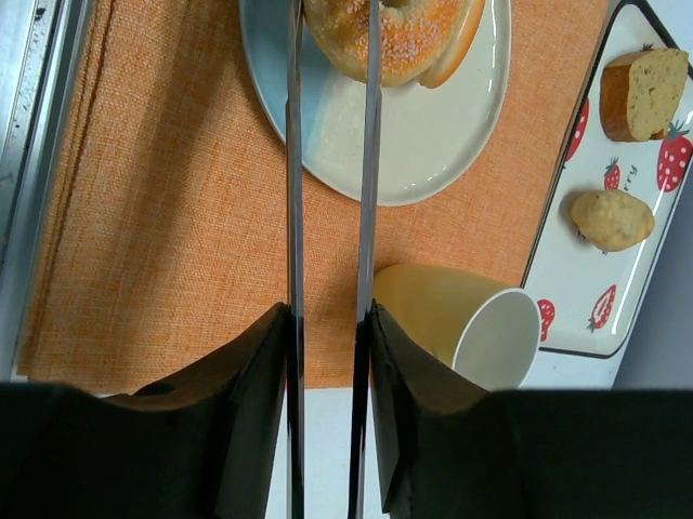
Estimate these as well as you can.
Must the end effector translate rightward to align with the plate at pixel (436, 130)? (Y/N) Y
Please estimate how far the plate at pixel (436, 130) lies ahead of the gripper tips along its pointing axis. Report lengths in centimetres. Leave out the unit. 18.6
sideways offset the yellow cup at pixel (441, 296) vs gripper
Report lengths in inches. 2.4 right
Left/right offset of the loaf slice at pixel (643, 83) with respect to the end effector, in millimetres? 296 right
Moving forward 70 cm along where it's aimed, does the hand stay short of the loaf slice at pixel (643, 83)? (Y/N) N
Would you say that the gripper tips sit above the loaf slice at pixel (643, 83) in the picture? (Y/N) N
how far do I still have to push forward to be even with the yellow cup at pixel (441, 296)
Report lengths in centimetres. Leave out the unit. 6.3
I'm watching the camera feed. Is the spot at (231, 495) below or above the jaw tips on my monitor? below
